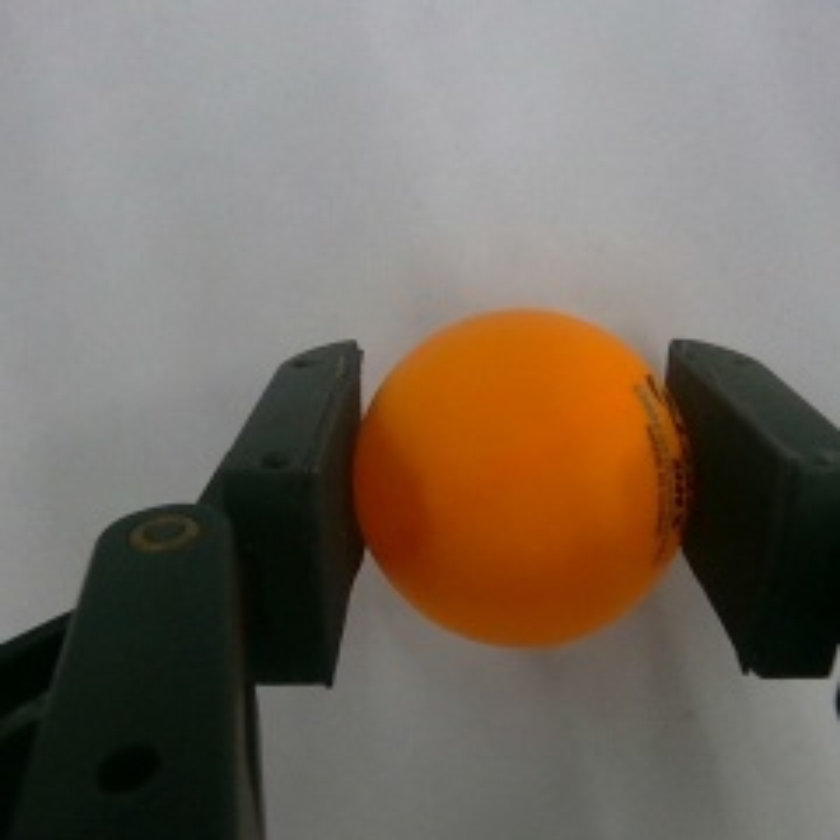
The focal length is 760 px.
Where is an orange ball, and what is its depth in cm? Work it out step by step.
Position in the image: (519, 456)
Endpoints: (355, 477), (687, 477)
Apparent size = 687 − 355 = 332 px
Real size ≈ 3.9 cm
Distance = focal length × real size ÷ apparent size = 760 × 3.9 ÷ 332 = 8.9 cm
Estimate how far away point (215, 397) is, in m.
0.119
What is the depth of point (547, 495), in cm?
8.3
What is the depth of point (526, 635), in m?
0.088
